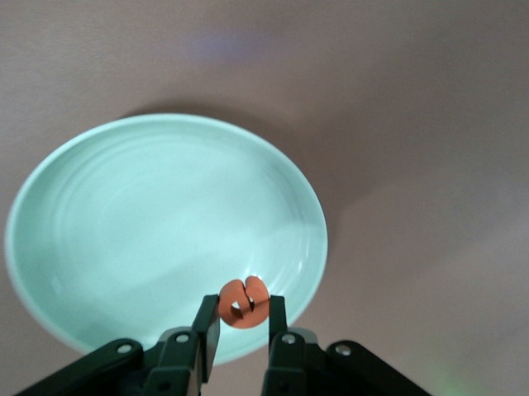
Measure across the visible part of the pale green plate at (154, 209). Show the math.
Real size ≈ 18.7 cm
Edge pixels: (5, 255), (317, 201)
Apparent size = √((317 − 5)² + (255 − 201)²) = 317 px
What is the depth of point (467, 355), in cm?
35.0
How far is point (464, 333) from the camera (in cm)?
33.1
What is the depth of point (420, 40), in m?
0.192
